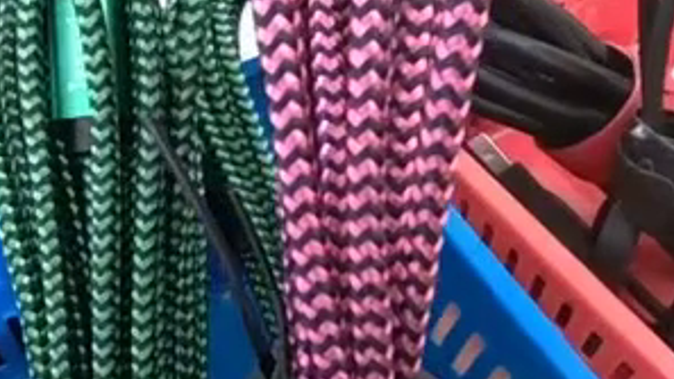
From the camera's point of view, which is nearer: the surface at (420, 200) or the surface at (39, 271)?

surface at (420, 200)

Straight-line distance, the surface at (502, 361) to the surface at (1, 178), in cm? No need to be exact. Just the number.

8

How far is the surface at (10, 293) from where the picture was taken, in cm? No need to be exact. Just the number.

15

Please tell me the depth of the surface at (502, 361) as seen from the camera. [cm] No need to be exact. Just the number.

12

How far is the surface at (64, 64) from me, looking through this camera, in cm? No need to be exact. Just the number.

9

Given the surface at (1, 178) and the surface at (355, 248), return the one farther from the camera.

surface at (1, 178)

